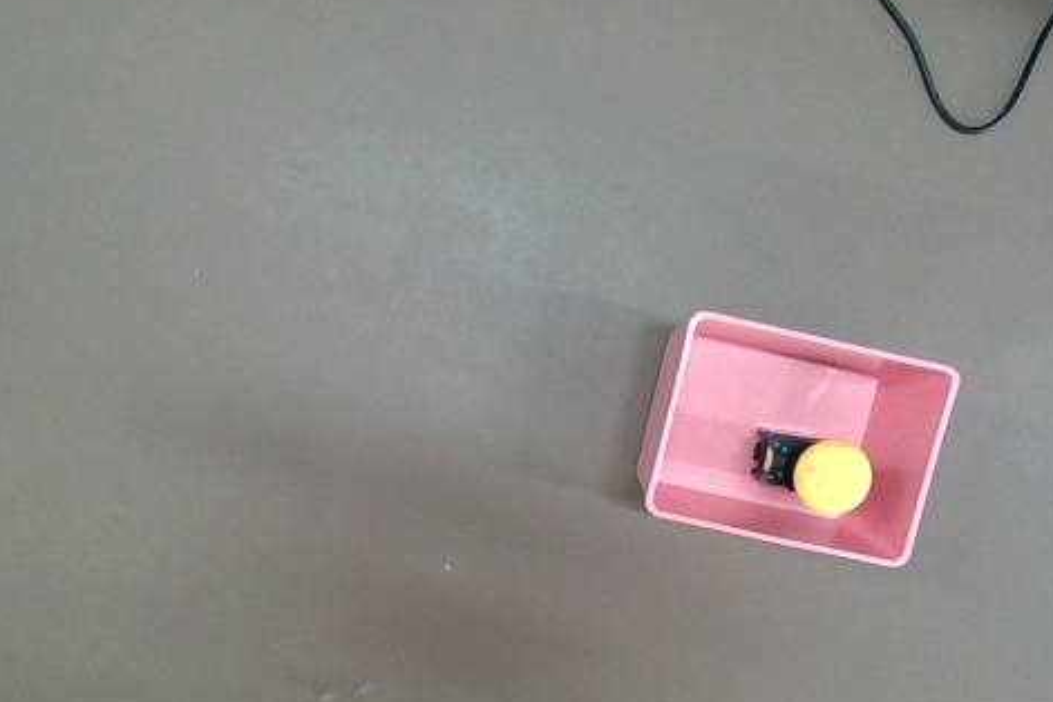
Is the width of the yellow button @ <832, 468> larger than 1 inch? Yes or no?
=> Yes
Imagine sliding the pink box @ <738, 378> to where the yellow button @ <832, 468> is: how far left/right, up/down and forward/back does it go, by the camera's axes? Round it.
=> 1 inch to the right; 2 inches down; 3 inches back
